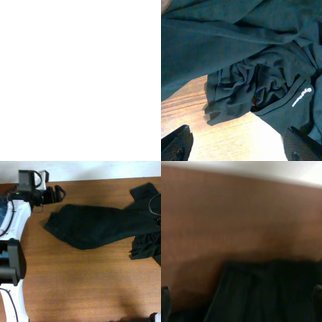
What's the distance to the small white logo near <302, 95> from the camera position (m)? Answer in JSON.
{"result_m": 0.29}

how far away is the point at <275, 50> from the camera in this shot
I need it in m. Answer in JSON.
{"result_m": 0.28}

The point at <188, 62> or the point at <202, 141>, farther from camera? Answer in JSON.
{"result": "point at <202, 141>"}

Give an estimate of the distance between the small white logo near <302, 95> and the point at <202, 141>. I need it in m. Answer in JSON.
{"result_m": 0.24}

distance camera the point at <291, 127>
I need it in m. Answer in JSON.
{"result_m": 0.09}

